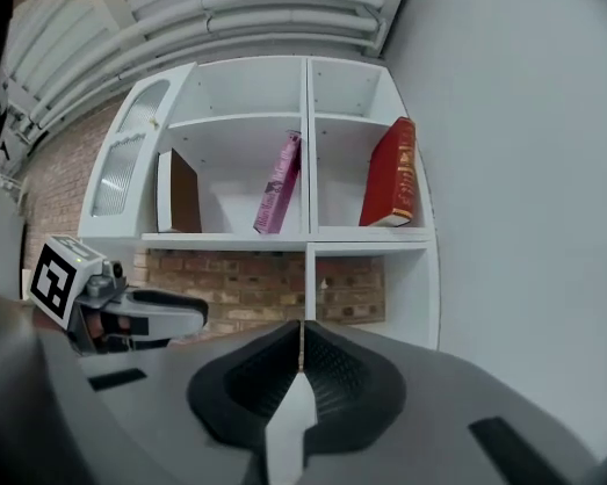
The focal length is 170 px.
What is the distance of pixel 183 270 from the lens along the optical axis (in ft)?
2.019

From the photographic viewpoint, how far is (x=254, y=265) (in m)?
0.633

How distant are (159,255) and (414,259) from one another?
0.910 m

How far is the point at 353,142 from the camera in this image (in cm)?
47.3

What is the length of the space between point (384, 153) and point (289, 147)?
0.249 metres

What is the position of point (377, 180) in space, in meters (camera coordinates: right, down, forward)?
(0.191, -0.160, 0.415)

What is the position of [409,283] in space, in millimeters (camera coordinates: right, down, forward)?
(278, 110, 413)

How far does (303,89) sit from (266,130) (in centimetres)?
17.0

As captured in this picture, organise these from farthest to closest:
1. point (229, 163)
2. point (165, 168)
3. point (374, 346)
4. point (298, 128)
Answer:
1. point (229, 163)
2. point (298, 128)
3. point (165, 168)
4. point (374, 346)

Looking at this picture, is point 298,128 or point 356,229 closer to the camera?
point 356,229

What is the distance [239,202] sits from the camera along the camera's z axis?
594 millimetres

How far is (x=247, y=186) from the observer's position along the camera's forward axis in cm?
60.2

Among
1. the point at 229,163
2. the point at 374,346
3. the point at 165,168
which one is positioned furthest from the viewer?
the point at 229,163

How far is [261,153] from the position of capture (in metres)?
0.537

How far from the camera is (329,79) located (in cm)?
50.4

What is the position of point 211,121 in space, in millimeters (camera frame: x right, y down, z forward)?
(-245, -322, 378)

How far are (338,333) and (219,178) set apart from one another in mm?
680

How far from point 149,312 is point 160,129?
503mm

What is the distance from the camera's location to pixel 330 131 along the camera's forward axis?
0.437m

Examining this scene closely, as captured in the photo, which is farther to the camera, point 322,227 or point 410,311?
point 410,311

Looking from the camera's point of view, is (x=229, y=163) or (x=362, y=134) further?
(x=229, y=163)

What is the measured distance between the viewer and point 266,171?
24.08 inches

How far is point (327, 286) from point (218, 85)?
35.09 inches
